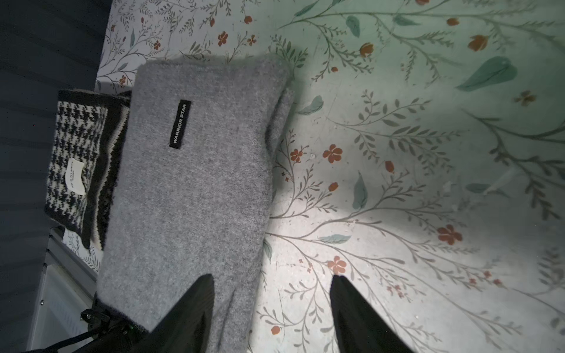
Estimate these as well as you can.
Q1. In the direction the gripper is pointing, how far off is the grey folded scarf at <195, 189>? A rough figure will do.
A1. 11 cm

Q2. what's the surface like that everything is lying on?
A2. a pale floral-print cloth or sheet

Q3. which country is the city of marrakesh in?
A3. morocco

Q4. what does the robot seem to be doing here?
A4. it looks like it's handling or folding some fabric.

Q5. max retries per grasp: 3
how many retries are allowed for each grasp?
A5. up to 3 retries are allowed per grasp.

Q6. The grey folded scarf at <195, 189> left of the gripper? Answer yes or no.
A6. yes

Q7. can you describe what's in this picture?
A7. a folded grey cloth with a small black label lies next to a black and white patterned fabric item, with two dark gripper fingers at the bottom edge.

